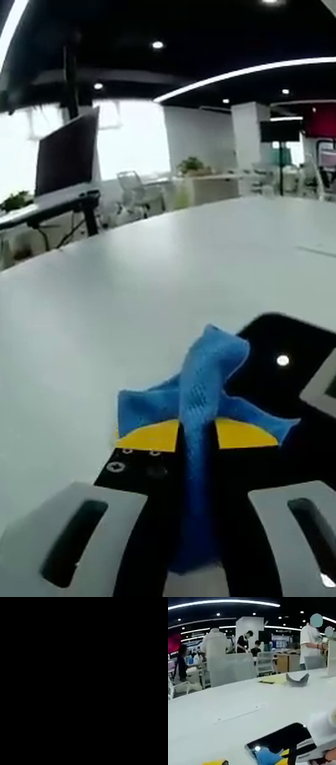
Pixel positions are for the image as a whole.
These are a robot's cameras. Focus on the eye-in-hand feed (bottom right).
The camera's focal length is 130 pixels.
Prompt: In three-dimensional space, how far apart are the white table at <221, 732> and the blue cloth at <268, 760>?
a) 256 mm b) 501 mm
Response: a

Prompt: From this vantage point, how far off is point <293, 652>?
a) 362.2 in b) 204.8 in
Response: b

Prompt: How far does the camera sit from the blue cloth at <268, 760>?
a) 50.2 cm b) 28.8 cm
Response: b

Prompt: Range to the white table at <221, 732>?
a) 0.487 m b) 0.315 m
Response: a

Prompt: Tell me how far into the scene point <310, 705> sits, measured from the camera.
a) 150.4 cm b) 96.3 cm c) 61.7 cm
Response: c

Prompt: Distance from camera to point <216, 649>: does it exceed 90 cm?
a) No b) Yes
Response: b

